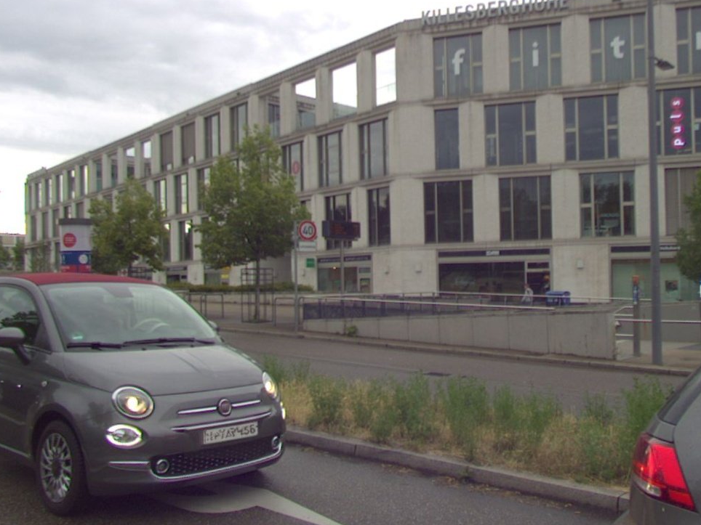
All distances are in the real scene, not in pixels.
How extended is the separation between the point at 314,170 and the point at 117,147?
34.0 meters

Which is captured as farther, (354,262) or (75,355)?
(354,262)

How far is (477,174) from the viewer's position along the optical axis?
128 ft

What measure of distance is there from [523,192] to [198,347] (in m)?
35.2

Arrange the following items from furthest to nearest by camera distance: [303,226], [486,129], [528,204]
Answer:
1. [528,204]
2. [486,129]
3. [303,226]

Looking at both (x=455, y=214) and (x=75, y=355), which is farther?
(x=455, y=214)

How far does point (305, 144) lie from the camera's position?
157 feet

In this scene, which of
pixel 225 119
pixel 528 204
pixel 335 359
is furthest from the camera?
pixel 225 119

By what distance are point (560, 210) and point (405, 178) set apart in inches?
340

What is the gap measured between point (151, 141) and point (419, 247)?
36094 millimetres

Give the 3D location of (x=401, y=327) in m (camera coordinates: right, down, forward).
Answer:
(1.33, 1.63, 18.69)

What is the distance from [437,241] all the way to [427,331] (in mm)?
22517

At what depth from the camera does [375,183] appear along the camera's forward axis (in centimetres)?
4227

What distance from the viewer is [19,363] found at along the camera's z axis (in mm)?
4980

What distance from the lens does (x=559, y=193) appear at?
3769cm

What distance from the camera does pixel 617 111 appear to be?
37.1 m

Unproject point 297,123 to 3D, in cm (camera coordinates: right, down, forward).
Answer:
(-379, -994, 5336)

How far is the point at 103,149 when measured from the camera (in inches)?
3018

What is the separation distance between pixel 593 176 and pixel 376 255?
42.0 feet

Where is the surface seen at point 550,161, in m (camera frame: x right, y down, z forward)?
(10.58, -5.19, 37.87)

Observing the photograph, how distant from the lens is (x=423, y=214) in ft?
133

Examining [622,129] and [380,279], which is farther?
[380,279]

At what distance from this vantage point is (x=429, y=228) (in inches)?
1680
